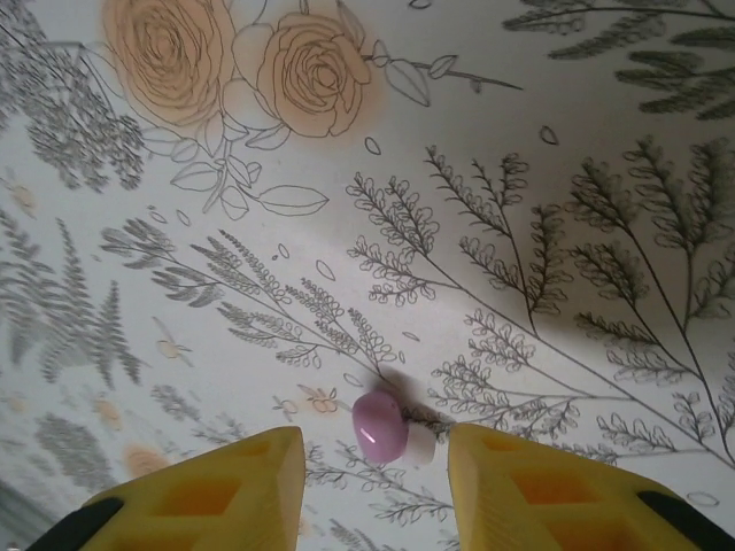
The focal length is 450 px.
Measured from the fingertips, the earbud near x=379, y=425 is 3.1 cm away.
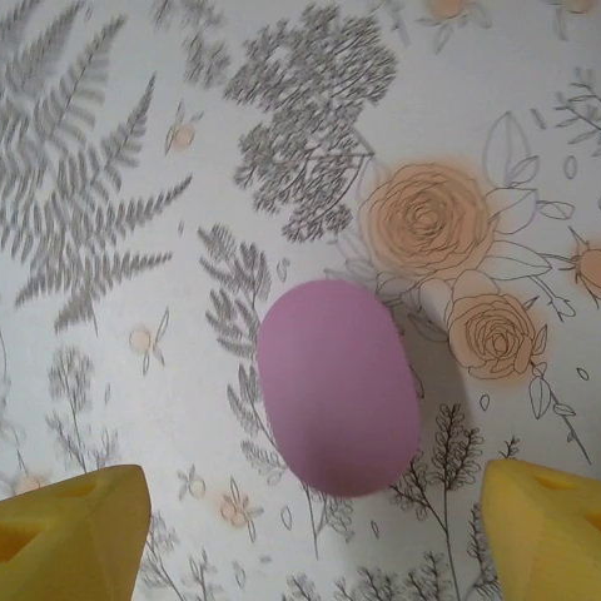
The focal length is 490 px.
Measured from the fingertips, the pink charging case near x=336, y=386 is 4.0 cm away.
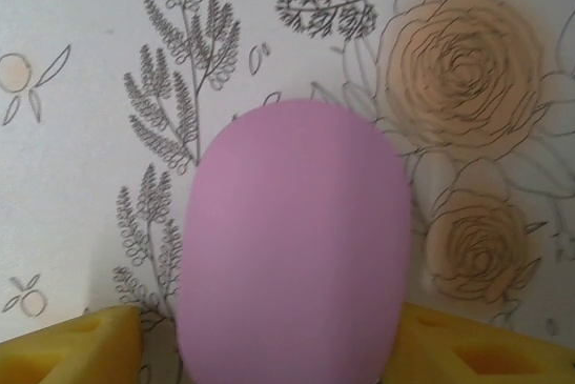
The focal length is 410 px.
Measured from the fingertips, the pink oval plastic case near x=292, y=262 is 3.3 cm away.
